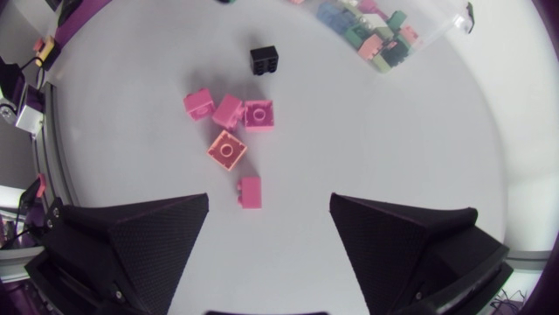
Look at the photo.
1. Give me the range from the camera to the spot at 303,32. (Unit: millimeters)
270 mm
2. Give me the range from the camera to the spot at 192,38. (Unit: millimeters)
257 mm
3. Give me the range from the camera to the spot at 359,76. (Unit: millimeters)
261 mm
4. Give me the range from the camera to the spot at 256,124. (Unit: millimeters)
216 mm
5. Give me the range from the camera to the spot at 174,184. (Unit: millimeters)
215 mm
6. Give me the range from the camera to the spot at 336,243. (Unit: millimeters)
213 mm
